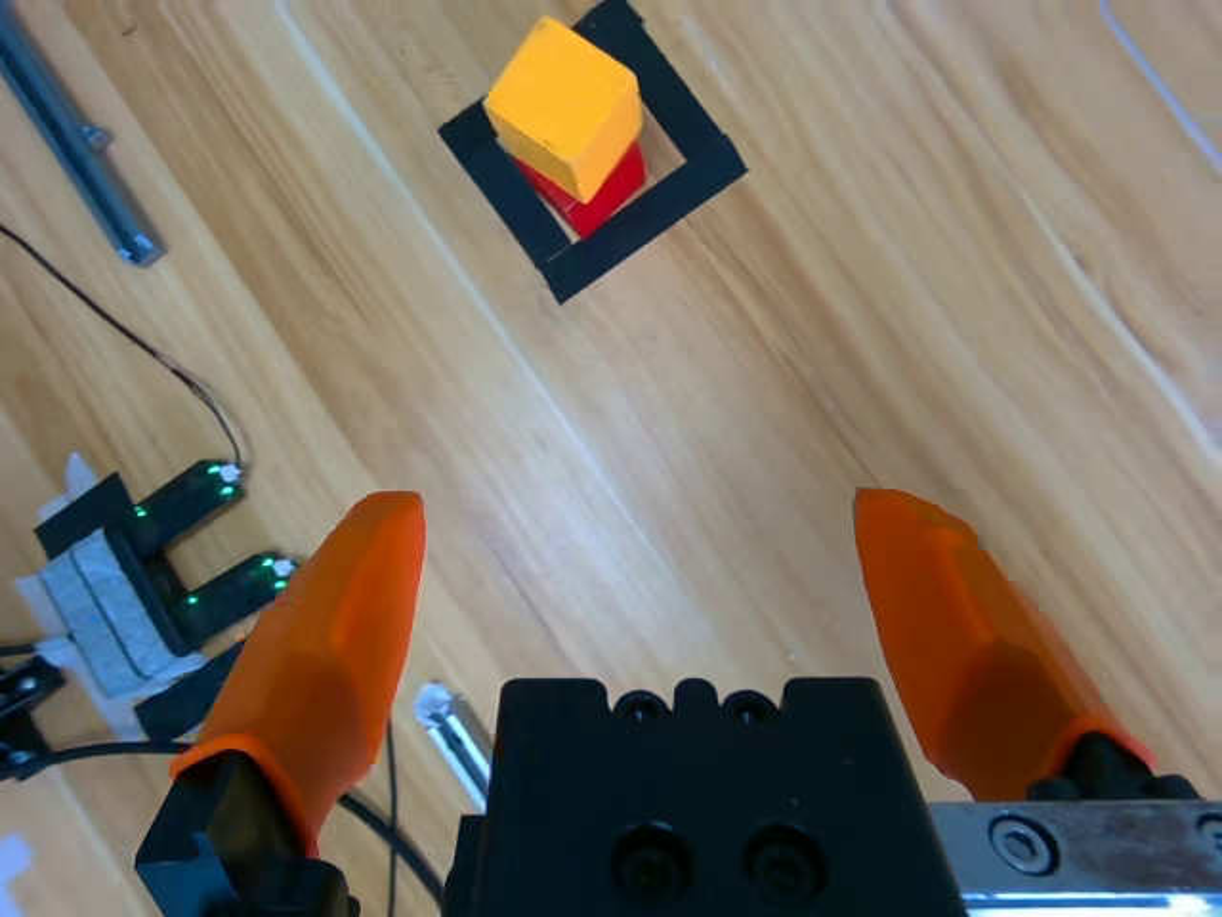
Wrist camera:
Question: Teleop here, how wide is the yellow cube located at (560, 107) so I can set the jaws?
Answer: 52 millimeters.

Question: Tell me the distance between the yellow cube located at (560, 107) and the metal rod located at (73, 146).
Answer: 259 millimeters.

